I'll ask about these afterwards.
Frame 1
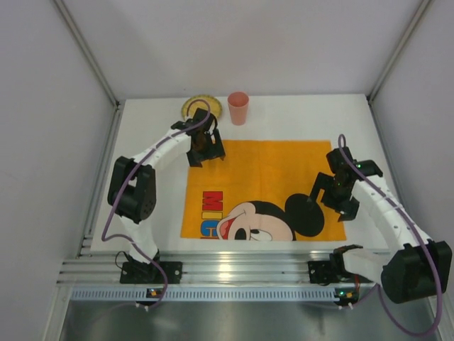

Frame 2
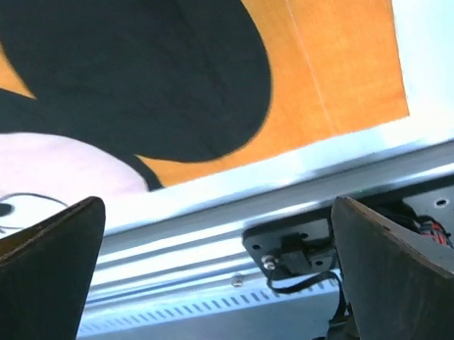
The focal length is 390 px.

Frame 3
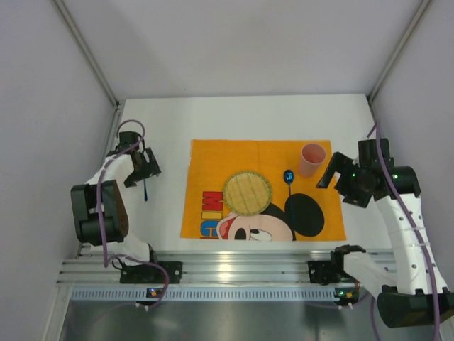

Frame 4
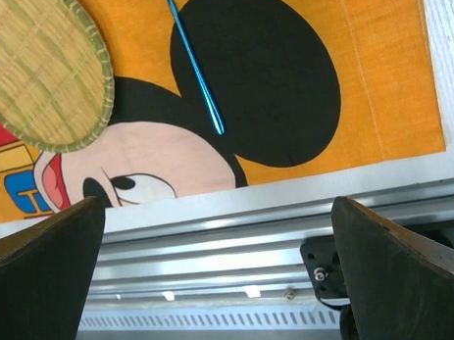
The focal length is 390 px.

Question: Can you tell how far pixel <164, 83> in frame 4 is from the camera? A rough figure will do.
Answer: around 0.35 m

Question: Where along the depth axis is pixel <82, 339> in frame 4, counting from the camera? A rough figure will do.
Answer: around 0.60 m

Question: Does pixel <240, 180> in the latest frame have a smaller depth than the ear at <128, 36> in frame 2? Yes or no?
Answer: no

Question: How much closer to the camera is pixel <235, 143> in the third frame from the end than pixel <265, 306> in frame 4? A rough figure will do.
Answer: 0.19 m

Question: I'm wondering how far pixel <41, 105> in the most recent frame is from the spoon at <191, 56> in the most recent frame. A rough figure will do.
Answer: around 0.18 m

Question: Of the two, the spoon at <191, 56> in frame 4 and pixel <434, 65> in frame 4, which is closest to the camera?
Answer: pixel <434, 65> in frame 4

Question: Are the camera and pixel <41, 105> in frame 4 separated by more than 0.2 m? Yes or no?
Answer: yes

